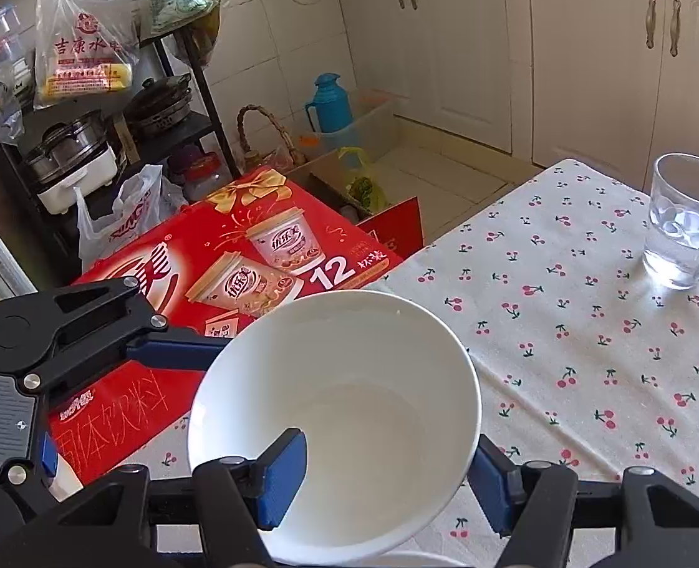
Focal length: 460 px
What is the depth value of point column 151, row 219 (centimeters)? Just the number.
102.6
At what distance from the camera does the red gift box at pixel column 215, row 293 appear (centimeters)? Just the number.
48.8
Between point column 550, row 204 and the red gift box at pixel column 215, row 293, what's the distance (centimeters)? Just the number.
36.6
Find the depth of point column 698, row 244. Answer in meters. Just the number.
0.291
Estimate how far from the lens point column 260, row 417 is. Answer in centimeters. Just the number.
16.7
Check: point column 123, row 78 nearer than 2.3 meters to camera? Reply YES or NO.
YES
